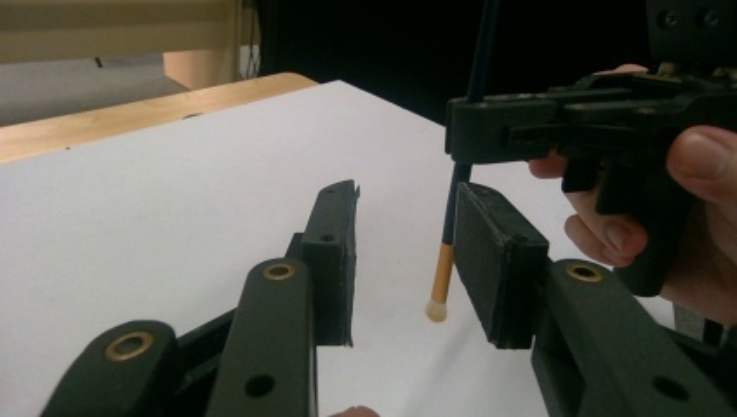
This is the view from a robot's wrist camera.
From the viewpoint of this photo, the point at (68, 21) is 1.25 m away.
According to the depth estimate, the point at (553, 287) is 0.07 m from the camera.
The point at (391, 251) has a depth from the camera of 0.31 m.
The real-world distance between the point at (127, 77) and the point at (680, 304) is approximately 2.45 m.
